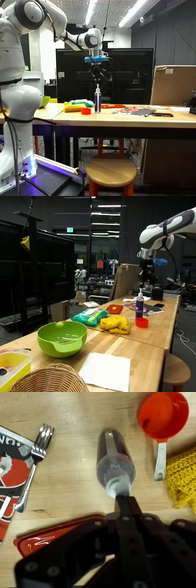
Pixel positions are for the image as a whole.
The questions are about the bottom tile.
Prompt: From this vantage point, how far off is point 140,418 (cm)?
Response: About 31.2 cm.

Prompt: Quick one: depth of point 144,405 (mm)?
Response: Estimated at 330 mm.

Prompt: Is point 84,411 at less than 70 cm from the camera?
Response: yes

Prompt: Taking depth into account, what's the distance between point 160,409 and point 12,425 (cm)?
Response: Looks like 25.7 cm.

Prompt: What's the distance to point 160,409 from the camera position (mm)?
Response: Estimated at 333 mm.

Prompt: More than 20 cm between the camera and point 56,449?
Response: yes

